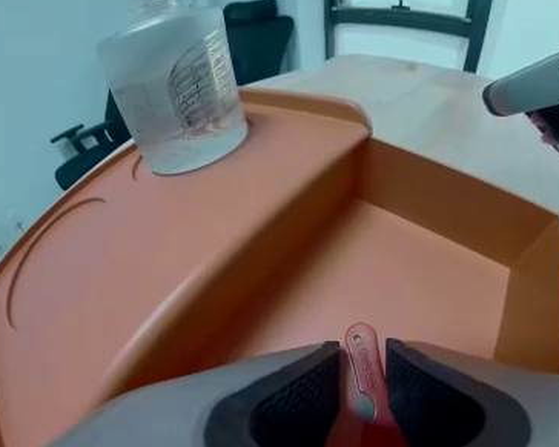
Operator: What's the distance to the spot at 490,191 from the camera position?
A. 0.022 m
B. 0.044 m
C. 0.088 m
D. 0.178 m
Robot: C. 0.088 m
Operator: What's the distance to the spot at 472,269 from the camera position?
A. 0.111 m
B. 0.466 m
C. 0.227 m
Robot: A. 0.111 m
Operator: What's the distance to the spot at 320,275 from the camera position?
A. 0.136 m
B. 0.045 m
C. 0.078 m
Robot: A. 0.136 m
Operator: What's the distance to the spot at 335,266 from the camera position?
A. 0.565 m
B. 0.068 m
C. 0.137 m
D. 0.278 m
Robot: C. 0.137 m
